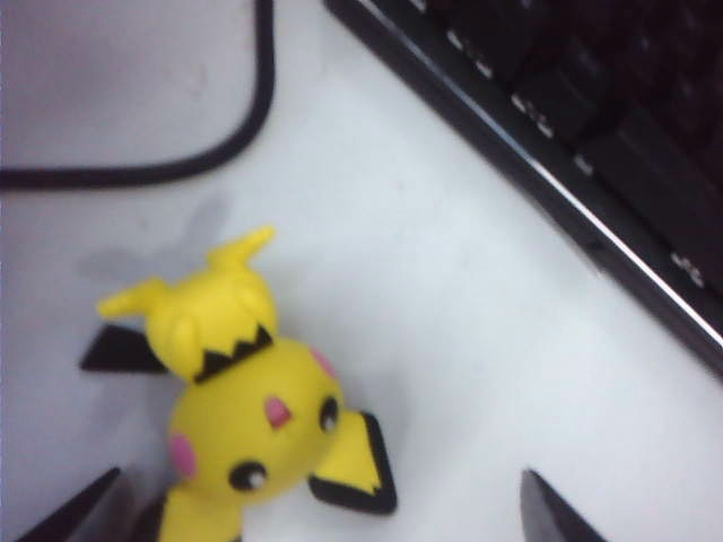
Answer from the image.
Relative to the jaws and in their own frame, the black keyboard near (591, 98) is six centimetres to the right, five centimetres up and seven centimetres forward.
